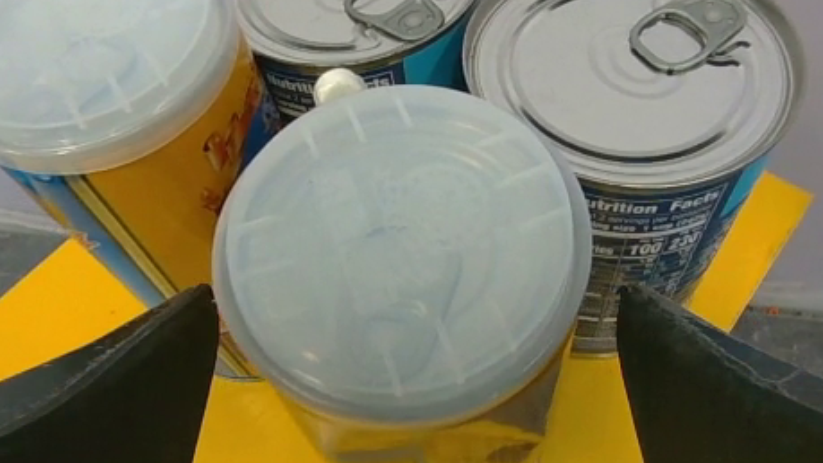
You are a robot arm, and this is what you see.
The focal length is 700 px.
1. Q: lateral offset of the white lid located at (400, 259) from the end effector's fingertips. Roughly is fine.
2 mm left
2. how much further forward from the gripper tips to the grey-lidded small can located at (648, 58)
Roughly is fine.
67 mm
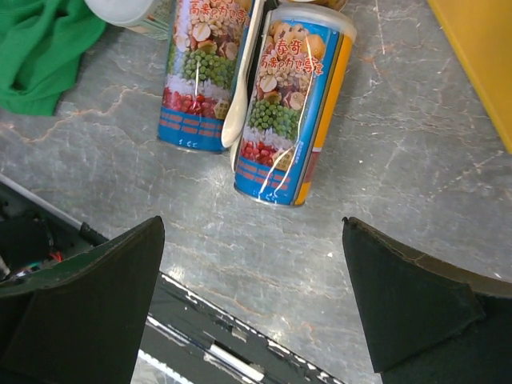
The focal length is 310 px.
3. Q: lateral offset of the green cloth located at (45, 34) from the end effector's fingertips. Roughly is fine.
185 mm left
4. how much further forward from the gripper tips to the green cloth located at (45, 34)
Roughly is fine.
202 mm
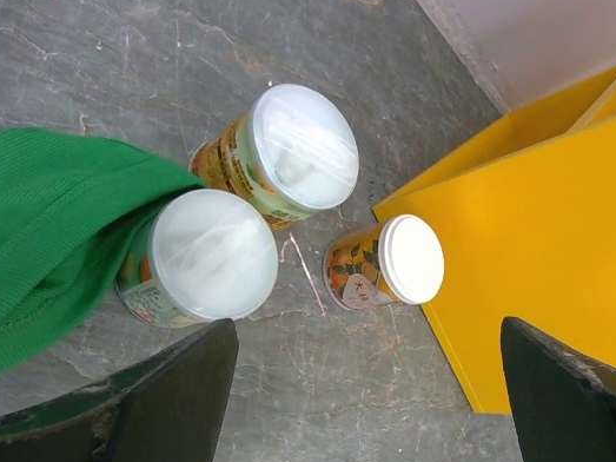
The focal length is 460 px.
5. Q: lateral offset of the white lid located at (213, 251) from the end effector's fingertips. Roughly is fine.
76 mm left
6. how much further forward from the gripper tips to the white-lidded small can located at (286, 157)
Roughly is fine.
130 mm
